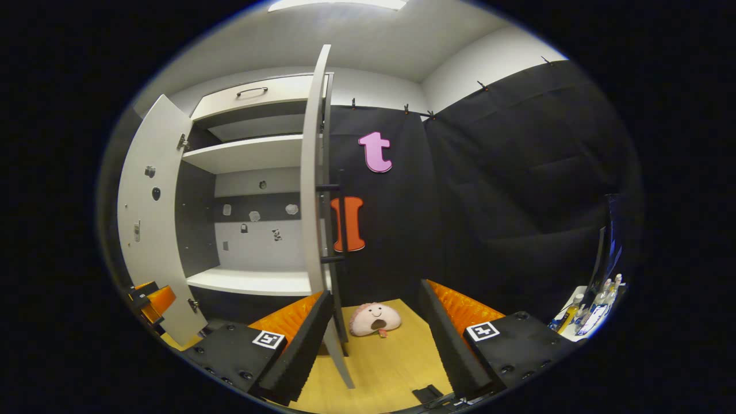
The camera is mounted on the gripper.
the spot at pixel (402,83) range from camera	63.8 inches
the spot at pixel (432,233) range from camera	42.0 inches
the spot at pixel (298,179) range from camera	28.4 inches
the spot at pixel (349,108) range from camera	42.2 inches
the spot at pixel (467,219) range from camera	35.2 inches
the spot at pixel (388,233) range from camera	41.2 inches
